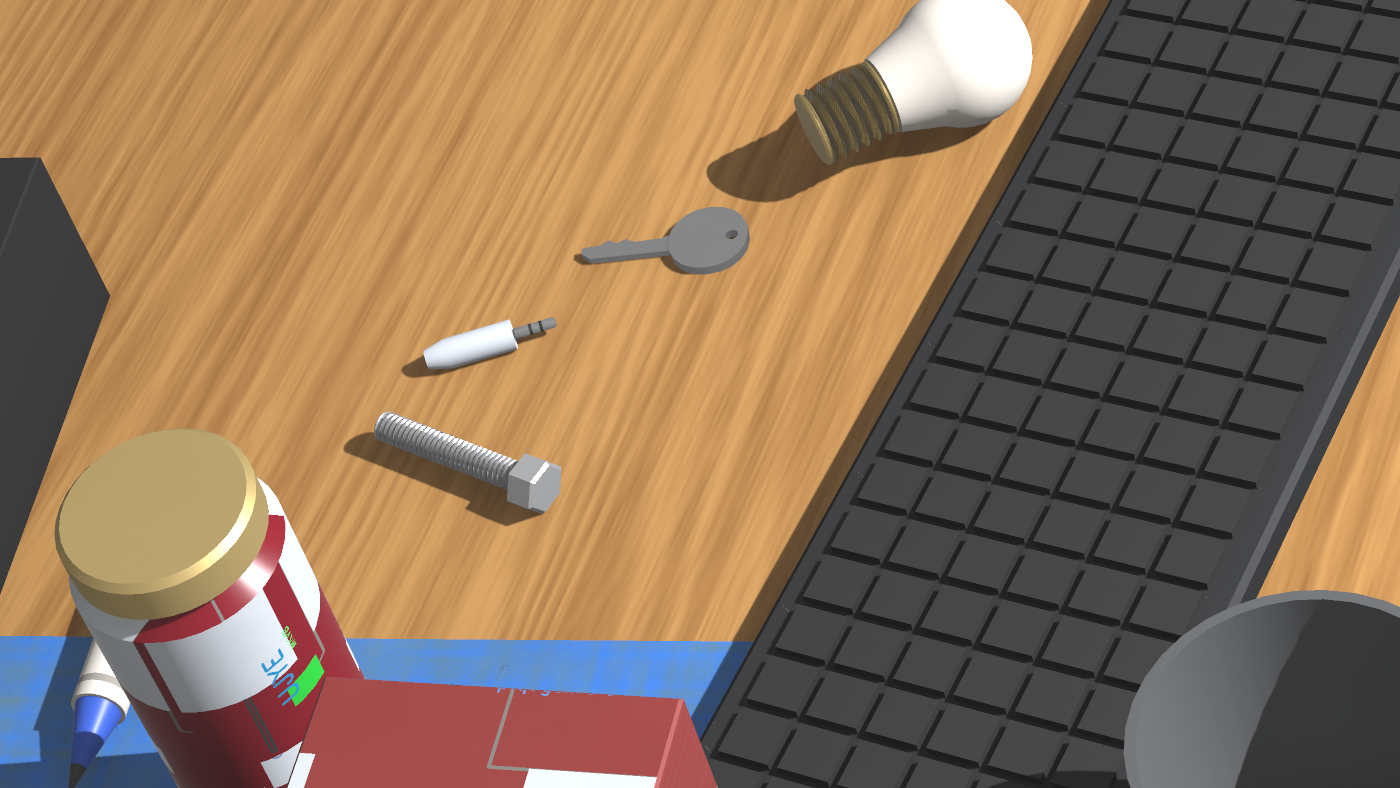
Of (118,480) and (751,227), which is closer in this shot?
(118,480)

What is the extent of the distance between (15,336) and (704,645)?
25.1cm

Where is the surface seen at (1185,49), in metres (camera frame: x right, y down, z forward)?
(0.154, -0.109, 1.247)

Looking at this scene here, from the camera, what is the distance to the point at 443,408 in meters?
1.243

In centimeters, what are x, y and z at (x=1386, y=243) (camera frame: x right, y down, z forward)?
(20.6, -4.5, 117.9)

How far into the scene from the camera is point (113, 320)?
1.302 meters

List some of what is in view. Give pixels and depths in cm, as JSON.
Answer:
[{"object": "key", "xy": [686, 243], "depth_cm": 126.1}, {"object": "jar", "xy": [201, 605], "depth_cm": 102.9}]

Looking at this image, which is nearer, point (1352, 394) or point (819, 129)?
point (1352, 394)

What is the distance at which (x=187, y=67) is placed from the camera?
137.5 centimetres

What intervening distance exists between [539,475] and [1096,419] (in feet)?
0.561

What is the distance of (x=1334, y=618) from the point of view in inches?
39.87

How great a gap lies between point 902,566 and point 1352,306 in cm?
15.8

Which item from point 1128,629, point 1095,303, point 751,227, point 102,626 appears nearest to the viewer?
point 102,626

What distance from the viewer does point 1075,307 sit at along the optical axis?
1187mm

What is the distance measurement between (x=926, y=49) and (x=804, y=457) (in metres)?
0.142

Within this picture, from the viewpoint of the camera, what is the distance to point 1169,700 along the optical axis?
1012mm

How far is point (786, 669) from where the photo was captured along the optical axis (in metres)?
1.122

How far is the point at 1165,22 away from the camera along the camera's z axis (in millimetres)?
1261
